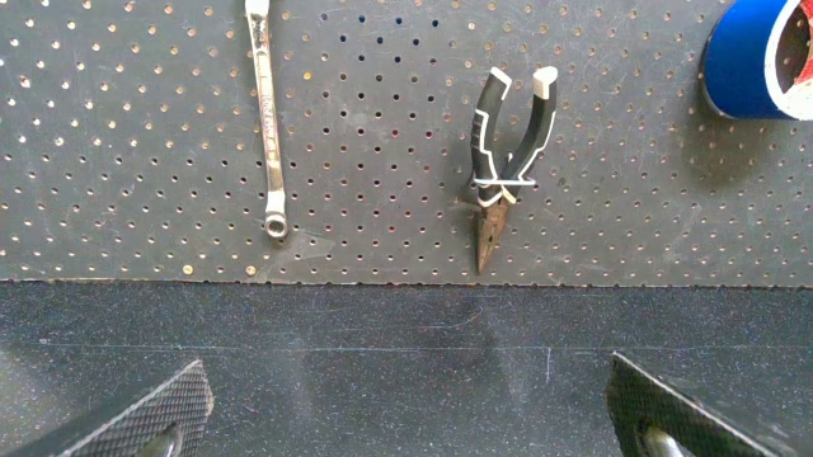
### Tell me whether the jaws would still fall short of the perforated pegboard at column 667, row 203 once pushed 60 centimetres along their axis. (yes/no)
No

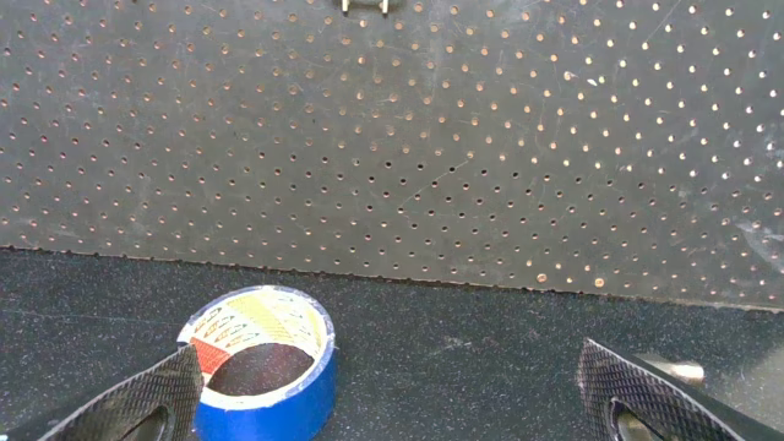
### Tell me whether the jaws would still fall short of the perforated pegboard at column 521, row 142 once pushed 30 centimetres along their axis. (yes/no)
No

